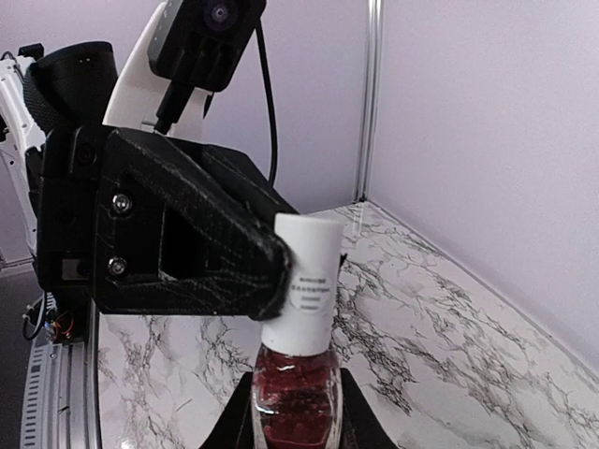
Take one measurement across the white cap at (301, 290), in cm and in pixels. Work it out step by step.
Physical size ~ 3.1 cm
Edges: (293, 356), (310, 217)
Apparent size = sqrt((310 - 293)**2 + (356 - 217)**2) = 140 px
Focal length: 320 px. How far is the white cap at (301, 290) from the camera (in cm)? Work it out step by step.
Distance from the camera = focal length * physical size / apparent size = 320 * 3.1 / 140 = 7.1 cm
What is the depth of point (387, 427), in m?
0.337
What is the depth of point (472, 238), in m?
0.630
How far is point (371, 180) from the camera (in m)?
0.935
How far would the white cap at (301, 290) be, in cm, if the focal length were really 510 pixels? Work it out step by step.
Distance from the camera = focal length * physical size / apparent size = 510 * 3.1 / 140 = 11.3 cm
